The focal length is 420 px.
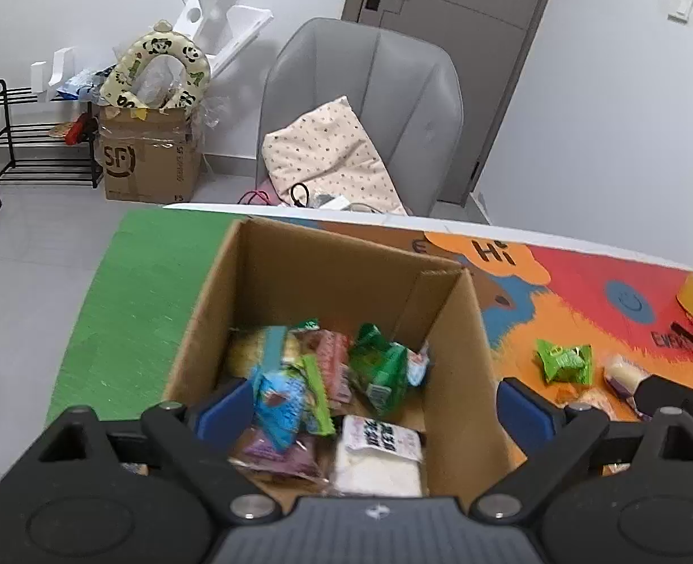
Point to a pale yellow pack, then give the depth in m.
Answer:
(248, 352), 0.262 m

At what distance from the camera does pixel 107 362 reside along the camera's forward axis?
0.875 ft

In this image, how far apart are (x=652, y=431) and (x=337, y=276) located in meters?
0.222

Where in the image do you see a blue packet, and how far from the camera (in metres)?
[279, 403], 0.209 metres

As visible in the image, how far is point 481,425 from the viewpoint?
19.8cm

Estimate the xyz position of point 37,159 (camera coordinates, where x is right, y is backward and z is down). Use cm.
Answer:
(-150.2, -156.5, -58.4)

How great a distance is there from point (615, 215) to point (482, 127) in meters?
0.946

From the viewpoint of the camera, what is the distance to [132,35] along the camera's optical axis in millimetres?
1382

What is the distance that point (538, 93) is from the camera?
155.6cm

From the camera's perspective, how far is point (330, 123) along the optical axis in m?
0.900

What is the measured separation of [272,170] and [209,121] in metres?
0.807

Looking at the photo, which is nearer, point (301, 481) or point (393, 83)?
point (301, 481)

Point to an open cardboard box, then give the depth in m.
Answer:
[460, 358], 0.243 m

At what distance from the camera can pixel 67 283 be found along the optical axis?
4.003 ft

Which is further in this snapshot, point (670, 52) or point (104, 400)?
point (670, 52)

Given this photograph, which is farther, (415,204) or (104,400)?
(415,204)

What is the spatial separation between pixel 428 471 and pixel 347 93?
0.890 meters

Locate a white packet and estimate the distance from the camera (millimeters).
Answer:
[378, 451], 224 millimeters

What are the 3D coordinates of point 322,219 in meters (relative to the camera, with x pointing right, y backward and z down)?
(-0.027, -0.466, -0.070)

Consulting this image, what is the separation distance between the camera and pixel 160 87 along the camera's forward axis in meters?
1.327

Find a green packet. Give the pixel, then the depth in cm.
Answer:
[381,366], 24.7 cm

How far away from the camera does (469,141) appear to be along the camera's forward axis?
194.0 centimetres

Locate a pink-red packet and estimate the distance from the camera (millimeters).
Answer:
[333, 363], 275 millimeters
